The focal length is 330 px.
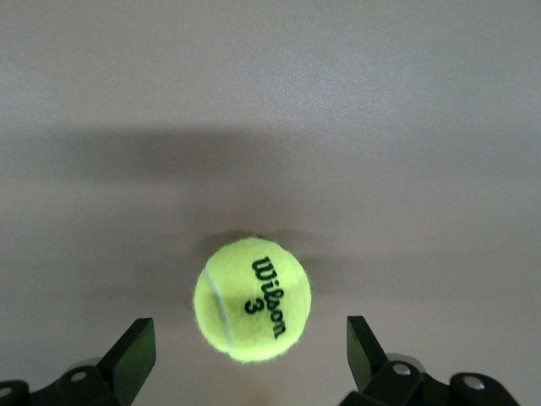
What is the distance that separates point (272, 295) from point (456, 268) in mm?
139

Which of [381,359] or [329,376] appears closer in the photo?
[381,359]

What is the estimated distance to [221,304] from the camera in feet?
0.55

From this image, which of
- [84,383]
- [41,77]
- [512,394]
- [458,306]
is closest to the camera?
[84,383]

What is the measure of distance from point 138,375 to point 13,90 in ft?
0.57

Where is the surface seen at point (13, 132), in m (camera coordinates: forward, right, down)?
(0.192, -0.153, -0.043)

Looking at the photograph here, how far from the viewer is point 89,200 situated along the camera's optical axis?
0.20 m

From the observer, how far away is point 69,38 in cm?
18.0

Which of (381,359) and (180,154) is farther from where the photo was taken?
(180,154)

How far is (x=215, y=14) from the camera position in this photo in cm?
18.0

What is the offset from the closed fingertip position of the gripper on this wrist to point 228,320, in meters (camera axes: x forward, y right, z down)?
(0.004, -0.012, 0.000)

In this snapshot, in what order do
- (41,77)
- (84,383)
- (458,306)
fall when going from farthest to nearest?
1. (458,306)
2. (41,77)
3. (84,383)

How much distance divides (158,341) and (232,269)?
0.10 metres

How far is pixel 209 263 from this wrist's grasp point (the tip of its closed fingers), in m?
0.04

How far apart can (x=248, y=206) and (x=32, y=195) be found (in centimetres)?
13.4

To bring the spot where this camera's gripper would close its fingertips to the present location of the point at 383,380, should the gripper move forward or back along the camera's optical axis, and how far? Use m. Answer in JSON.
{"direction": "back", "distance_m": 0.065}

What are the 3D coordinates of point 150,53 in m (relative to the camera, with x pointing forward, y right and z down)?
(0.184, -0.069, -0.085)

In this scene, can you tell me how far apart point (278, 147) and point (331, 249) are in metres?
0.08

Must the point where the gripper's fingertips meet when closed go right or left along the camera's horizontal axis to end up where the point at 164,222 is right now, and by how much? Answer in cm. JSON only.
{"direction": "left", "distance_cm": 5.8}

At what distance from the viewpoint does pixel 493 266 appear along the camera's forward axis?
22.6 centimetres

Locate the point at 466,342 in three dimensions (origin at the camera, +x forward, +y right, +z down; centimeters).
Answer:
(24.1, 14.4, 10.3)

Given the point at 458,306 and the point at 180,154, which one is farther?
the point at 458,306

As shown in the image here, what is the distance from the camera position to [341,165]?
0.669 feet

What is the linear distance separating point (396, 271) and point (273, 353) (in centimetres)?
10.4

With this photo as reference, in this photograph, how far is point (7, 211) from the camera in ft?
0.67

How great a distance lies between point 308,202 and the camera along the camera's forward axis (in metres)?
0.21

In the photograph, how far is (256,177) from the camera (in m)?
0.20
